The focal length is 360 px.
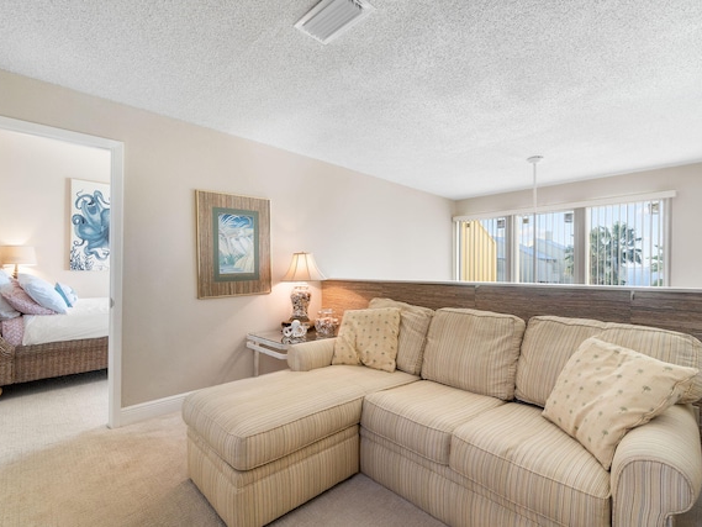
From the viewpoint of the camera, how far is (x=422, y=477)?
5.67 ft

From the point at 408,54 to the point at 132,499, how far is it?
2.73m

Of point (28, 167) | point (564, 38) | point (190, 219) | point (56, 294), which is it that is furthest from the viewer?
point (28, 167)

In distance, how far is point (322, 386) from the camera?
6.87 feet

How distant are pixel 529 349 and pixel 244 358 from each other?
2388 mm

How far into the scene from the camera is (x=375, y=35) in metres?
1.82

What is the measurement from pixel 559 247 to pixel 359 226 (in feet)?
9.33

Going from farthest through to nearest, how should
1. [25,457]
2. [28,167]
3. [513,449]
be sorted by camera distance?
[28,167] > [25,457] > [513,449]

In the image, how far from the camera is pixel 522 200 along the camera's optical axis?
5.26 m

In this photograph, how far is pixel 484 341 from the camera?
2.13 metres

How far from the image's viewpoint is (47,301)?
3.52 metres

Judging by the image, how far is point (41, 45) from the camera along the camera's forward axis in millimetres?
1959

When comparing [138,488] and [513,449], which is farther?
[138,488]

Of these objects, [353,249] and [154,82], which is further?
[353,249]

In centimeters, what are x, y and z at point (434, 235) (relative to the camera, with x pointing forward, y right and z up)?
(561, 131, 44)

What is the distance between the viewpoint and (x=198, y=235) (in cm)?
301

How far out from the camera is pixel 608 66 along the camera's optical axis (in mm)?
2035

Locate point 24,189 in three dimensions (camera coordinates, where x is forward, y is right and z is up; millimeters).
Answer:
(4502, -4015, 910)

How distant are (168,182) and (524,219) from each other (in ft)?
15.4

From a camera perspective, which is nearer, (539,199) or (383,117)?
(383,117)

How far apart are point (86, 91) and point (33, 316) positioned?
2162 mm

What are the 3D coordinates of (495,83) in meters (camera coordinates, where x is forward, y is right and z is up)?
(2.26, 0.91, 1.14)

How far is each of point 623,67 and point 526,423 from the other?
205cm
